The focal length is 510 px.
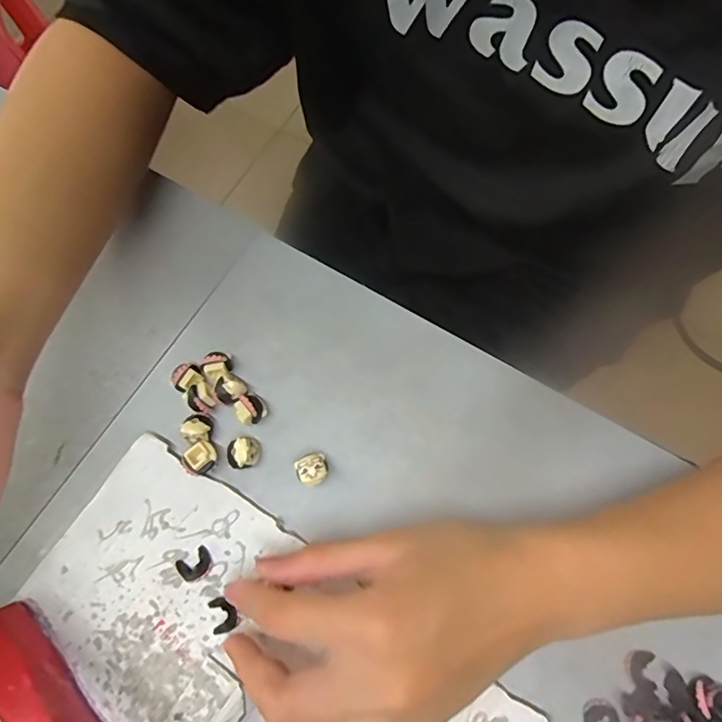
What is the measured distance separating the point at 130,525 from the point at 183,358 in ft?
0.302

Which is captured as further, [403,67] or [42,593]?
[403,67]

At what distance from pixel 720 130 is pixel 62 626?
371 mm

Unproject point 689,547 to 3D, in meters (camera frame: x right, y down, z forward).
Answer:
(0.145, 0.082, 0.225)

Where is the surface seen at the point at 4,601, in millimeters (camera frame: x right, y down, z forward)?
(-172, 116, 245)

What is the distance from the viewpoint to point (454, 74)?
286 millimetres

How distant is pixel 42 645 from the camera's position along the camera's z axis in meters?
0.234

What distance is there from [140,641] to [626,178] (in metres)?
0.334

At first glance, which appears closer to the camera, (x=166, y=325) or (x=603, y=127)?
(x=603, y=127)

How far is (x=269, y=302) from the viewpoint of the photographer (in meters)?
0.302

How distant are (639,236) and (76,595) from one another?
0.346 meters

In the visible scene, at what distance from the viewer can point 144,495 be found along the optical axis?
0.261m

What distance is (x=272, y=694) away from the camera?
0.641 ft

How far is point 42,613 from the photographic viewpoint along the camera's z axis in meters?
0.245

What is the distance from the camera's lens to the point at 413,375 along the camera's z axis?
283 mm

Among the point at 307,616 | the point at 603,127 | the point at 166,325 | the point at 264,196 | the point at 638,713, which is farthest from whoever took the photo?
the point at 264,196

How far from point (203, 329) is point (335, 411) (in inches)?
3.64

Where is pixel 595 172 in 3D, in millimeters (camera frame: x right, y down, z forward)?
(127, -102, 276)

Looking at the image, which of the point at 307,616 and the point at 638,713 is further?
the point at 638,713

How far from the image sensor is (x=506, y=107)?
285mm

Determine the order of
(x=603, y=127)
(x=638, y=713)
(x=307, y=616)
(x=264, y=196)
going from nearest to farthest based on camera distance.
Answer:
1. (x=307, y=616)
2. (x=638, y=713)
3. (x=603, y=127)
4. (x=264, y=196)

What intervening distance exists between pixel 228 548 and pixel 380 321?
14.4cm

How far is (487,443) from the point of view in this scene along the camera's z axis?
0.901 feet
